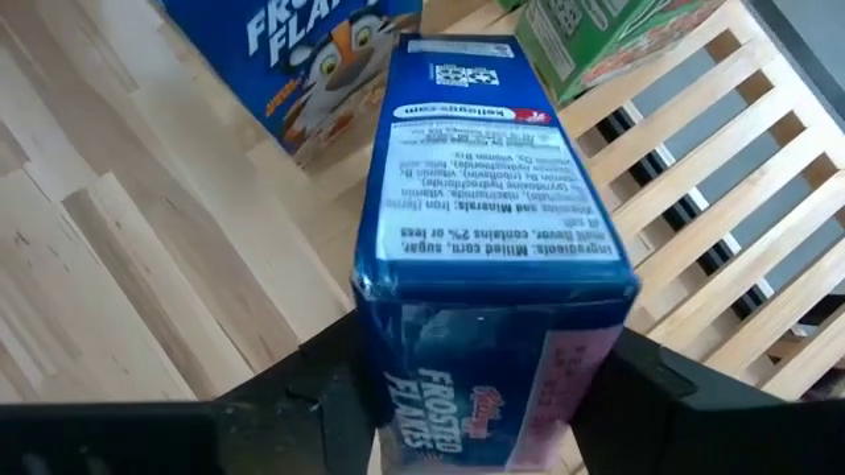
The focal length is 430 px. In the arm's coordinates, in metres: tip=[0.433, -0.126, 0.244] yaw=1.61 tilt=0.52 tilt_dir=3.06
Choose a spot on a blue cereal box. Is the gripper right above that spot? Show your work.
Blue cereal box: at (494, 279)
Going straight down, the gripper lands at: (472, 310)
Gap right in the image: about -0.005 m (measured in the arm's xy plane; from this camera angle, the point appears right of the landing spot)
Gap up in the image: about 0.005 m
Image right, in the arm's axes = (cos(yaw), sin(yaw)) = (cos(1.61), sin(1.61)) = (-0.039, 0.999)
Image up, in the arm's axes = (-sin(yaw), cos(yaw)) = (-0.999, -0.039)
Move = gap right * image right + gap up * image up = -0.005 * (-0.039, 0.999) + 0.005 * (-0.999, -0.039) = (-0.005, -0.005) m
Goal = tip + move = (0.433, -0.126) + (-0.005, -0.005) = (0.428, -0.131) m
Length of the move = sqrt((-0.005)^2 + (-0.005)^2) = 0.007 m
Lined up (within 0.02 m)? 0.007 < 0.02, so yes
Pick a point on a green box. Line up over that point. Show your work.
Green box: at (588, 38)
Going straight down, the gripper lands at: (472, 310)
Gap right in the image: about 0.051 m
Gap up in the image: about 0.102 m
Image right, in the arm's axes = (cos(yaw), sin(yaw)) = (cos(1.61), sin(1.61)) = (-0.039, 0.999)
Image up, in the arm's axes = (-sin(yaw), cos(yaw)) = (-0.999, -0.039)
Move = gap right * image right + gap up * image up = 0.051 * (-0.039, 0.999) + 0.102 * (-0.999, -0.039) = (-0.104, 0.047) m
Goal = tip + move = (0.433, -0.126) + (-0.104, 0.047) = (0.329, -0.079) m
Length of the move = sqrt((-0.104)^2 + 0.047^2) = 0.114 m
Already lined up (within 0.02 m)? 0.114 >= 0.02, so no
